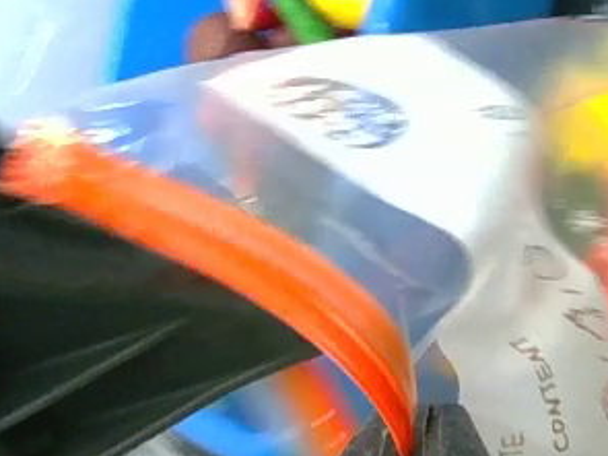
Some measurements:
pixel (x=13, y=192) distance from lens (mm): 195
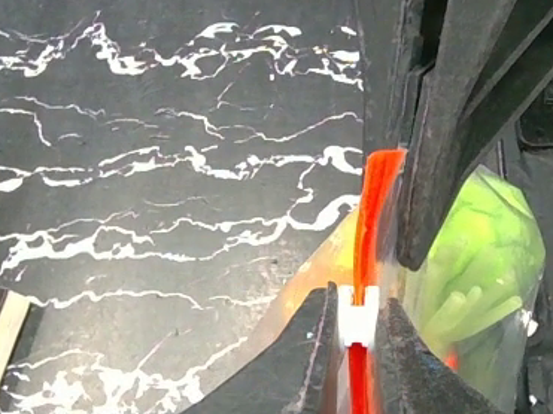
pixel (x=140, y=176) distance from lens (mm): 475
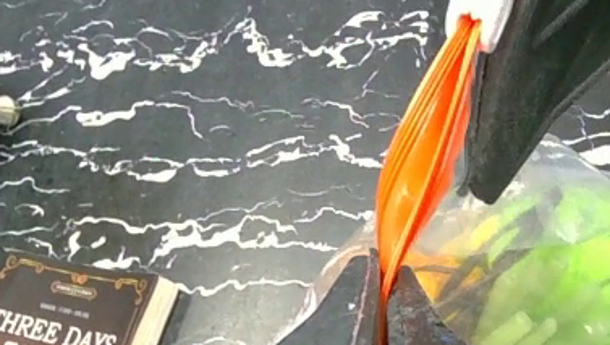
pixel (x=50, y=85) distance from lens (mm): 613
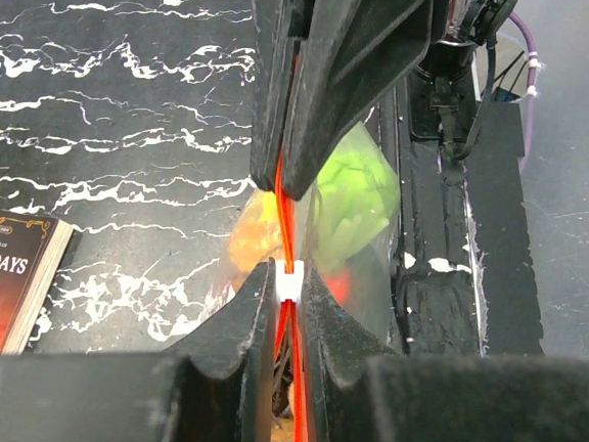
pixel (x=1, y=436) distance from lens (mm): 30
